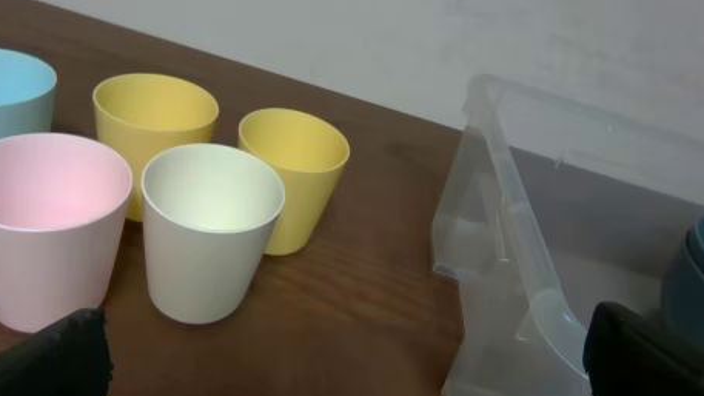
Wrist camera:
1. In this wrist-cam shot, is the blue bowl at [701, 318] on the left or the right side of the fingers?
Right
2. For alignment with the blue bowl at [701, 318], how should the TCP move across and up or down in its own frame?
24.0 centimeters right, 16.8 centimeters down
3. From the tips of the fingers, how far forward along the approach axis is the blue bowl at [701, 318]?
Approximately 17.5 centimeters
